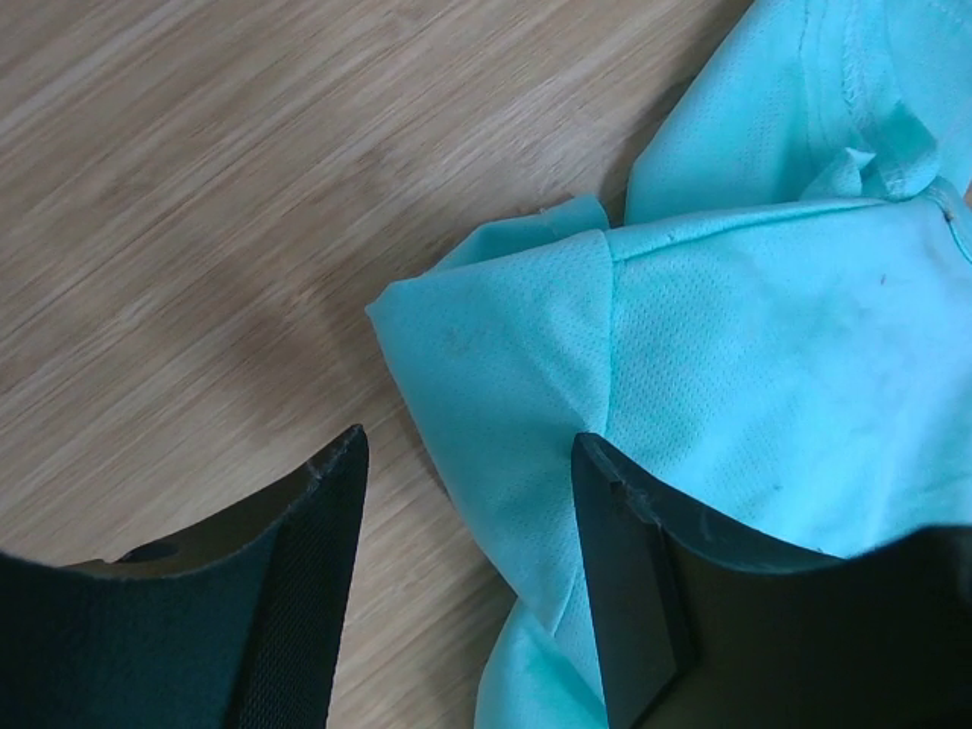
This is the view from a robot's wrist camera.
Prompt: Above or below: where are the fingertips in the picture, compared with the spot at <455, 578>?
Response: above

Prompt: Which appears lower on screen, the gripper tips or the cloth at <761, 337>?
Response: the gripper tips

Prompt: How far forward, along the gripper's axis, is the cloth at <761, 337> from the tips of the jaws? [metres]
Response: 0.029 metres

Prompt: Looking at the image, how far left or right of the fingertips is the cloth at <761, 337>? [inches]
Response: right by 3.1 inches

